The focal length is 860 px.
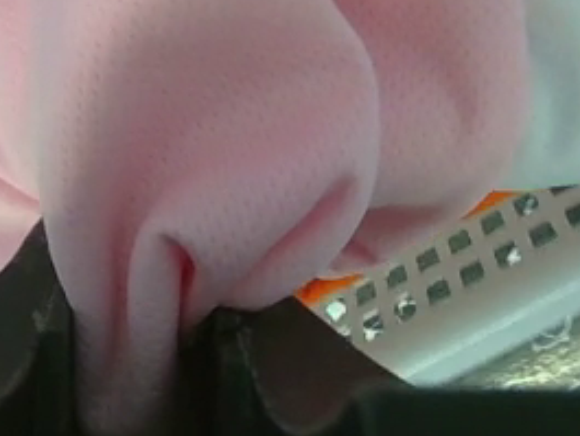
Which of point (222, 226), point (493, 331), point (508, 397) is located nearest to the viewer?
point (508, 397)

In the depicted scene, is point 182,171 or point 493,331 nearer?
point 182,171

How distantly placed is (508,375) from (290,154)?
28.3cm

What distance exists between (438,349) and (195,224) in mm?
150

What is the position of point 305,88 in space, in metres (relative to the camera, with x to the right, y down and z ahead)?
(0.002, -0.015, 0.096)

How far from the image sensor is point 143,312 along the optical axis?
0.09 meters

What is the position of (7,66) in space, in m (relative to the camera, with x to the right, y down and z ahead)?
(-0.039, -0.021, 0.114)

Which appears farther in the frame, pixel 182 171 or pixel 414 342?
pixel 414 342

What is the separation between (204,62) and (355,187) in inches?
0.87

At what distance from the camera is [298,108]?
95mm

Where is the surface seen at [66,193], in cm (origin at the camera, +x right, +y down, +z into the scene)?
(-2.6, -0.3, 9.8)

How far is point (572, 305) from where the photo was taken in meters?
0.22

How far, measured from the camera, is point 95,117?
0.317ft

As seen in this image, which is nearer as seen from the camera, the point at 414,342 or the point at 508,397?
the point at 508,397

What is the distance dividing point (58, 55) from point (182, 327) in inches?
1.37

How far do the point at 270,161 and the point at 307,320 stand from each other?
19 mm

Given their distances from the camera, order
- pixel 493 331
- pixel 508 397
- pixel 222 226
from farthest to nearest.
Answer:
pixel 493 331
pixel 222 226
pixel 508 397

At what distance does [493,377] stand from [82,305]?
11.17 inches

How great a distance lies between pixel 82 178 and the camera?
3.84 inches

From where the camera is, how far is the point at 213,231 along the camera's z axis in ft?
0.31

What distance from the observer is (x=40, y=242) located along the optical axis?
4.55 inches

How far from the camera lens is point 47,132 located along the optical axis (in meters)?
0.10

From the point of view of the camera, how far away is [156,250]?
0.09 metres
